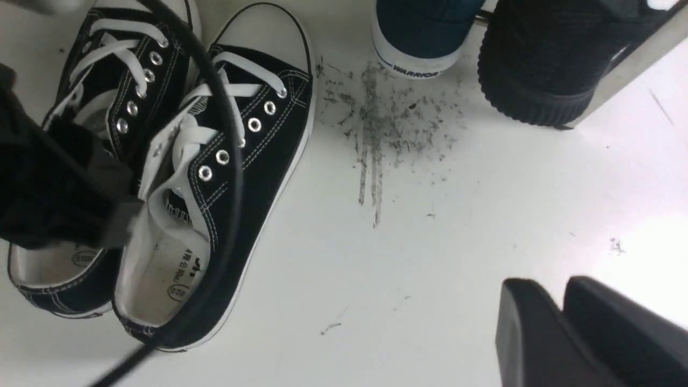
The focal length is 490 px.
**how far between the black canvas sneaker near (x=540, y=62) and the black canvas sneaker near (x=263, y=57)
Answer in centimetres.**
The segment joining the black canvas sneaker near (x=540, y=62) and the black canvas sneaker near (x=263, y=57) has a length of 19.2 centimetres.

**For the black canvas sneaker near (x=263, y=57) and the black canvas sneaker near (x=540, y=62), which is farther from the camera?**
Comparing the black canvas sneaker near (x=263, y=57) with the black canvas sneaker near (x=540, y=62), the object at greater depth is the black canvas sneaker near (x=263, y=57).

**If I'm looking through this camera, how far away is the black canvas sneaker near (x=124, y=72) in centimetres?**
From the look of it, the black canvas sneaker near (x=124, y=72) is 31.6 centimetres from the camera.

